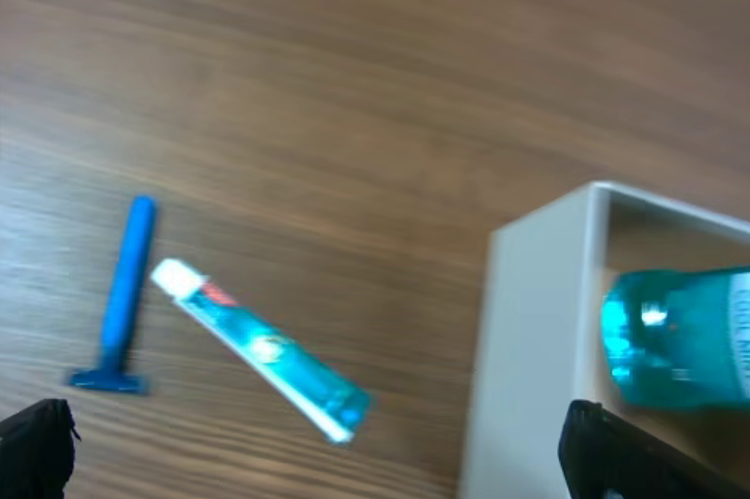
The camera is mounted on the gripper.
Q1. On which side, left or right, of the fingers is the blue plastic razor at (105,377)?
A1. left

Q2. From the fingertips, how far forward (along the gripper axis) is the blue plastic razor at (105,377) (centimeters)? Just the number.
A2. 14.3

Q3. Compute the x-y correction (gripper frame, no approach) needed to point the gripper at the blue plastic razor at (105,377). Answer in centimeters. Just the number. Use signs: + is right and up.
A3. [-11.5, -11.2]

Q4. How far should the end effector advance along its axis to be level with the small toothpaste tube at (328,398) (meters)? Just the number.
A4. 0.155

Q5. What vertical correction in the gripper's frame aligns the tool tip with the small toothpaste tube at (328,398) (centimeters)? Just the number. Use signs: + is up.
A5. -13.7

